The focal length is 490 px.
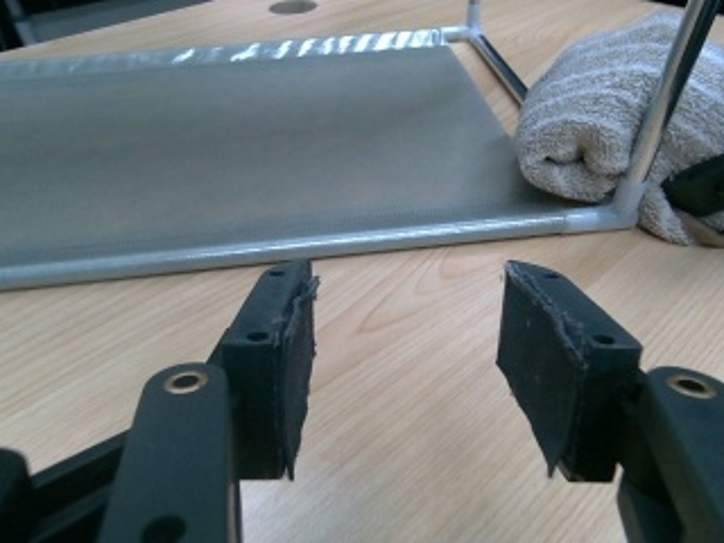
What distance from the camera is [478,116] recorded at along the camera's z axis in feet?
1.050

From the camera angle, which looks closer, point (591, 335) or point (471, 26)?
point (591, 335)

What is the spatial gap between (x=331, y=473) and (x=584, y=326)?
0.348 feet

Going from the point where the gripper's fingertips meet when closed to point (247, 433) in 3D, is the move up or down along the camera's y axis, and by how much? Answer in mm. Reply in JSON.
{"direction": "down", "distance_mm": 18}

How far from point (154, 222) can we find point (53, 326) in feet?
0.234

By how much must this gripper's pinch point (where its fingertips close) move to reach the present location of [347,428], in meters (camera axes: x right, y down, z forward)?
(-0.015, 0.046, 0.053)

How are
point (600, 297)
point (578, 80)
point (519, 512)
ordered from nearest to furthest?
point (519, 512) < point (600, 297) < point (578, 80)

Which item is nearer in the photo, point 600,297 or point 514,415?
point 514,415

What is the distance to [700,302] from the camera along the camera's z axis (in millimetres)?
201

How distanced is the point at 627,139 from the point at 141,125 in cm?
29.0

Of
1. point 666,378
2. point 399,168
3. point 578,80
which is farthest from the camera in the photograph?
point 399,168

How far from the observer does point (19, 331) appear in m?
0.202

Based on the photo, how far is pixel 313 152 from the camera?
0.969ft

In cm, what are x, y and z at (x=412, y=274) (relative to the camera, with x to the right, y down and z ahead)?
(2.3, 0.2, 21.8)

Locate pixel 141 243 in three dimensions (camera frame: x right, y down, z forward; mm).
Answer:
(-108, -14, 239)

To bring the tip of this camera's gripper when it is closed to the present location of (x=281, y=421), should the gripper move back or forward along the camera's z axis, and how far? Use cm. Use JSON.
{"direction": "back", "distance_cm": 3.7}

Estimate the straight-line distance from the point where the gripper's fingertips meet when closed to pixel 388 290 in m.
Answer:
0.098

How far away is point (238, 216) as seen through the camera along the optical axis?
25.3 centimetres

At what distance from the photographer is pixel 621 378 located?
72mm

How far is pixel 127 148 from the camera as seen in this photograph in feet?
1.008

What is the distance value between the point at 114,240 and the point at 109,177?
0.204 feet

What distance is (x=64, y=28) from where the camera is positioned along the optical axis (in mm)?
1394

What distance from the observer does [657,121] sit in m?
0.199

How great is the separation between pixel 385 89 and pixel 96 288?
0.238 metres

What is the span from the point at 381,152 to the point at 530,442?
18.8 cm

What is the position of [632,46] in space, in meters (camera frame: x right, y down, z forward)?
(0.121, -0.101, 0.219)

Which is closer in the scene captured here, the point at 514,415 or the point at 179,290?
the point at 514,415
